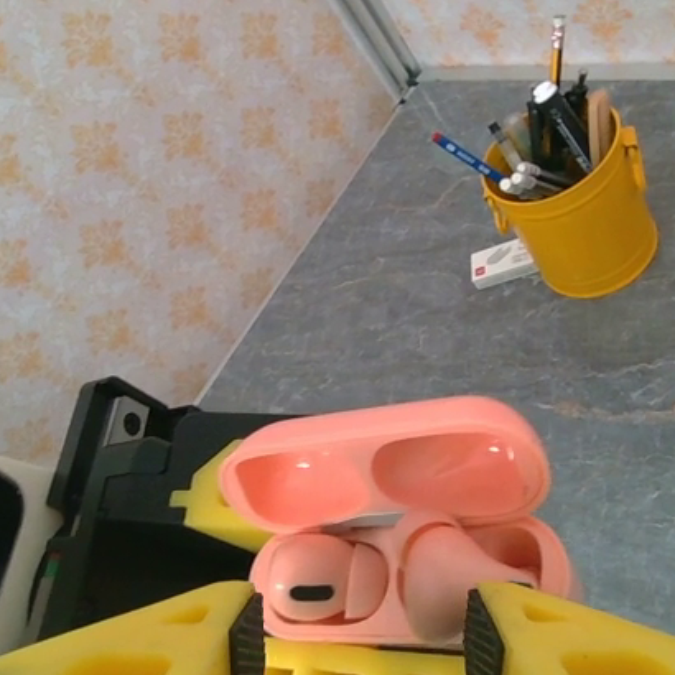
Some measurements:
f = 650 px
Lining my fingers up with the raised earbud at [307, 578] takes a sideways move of 0.4 in left.
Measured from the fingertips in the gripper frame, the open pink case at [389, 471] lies 0.2 in right, 0.3 in up and 0.9 in forward.
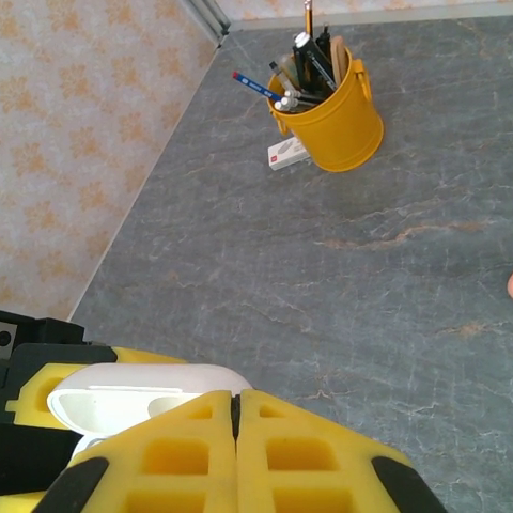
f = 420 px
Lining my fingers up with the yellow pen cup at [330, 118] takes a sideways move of 3.7 in right.
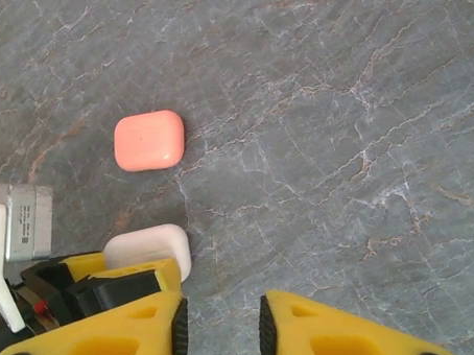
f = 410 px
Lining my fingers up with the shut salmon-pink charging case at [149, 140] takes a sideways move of 2.2 in left.
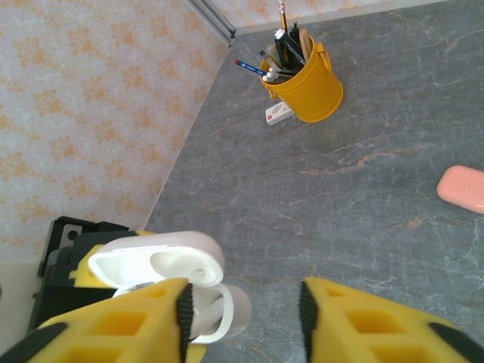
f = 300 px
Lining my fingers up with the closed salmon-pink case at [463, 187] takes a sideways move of 9.6 in right.
